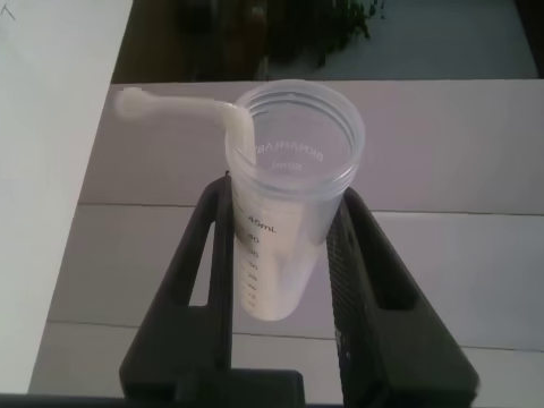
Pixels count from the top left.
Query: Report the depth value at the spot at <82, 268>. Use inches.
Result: Looks like 44.4 inches.
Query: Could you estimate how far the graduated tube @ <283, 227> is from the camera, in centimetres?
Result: I'd estimate 10.7 centimetres.
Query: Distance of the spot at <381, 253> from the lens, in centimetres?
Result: Close to 9.4 centimetres.
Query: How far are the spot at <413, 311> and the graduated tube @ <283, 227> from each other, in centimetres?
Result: I get 4.2 centimetres.
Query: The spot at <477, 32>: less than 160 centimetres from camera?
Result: No
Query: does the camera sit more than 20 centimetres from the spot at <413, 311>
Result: No
